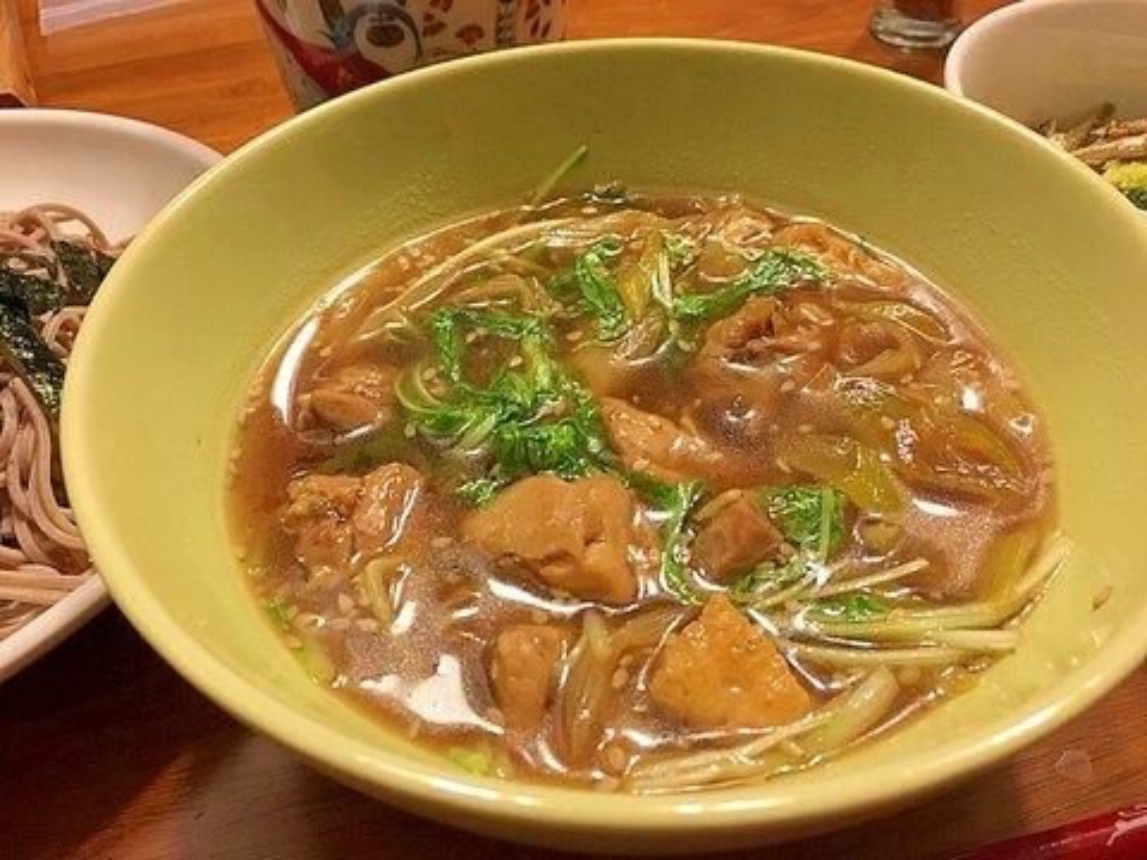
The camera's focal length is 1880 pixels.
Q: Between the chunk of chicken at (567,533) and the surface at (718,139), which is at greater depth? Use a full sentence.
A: Seen from the camera, of the chunk of chicken at (567,533) and the surface at (718,139) the further one is the surface at (718,139).
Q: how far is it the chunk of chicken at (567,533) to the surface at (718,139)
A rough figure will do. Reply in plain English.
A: Straight-line distance, the chunk of chicken at (567,533) to the surface at (718,139): 4 in.
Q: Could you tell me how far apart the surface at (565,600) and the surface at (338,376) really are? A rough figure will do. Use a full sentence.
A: The actual distance between the surface at (565,600) and the surface at (338,376) is close to 3 in.
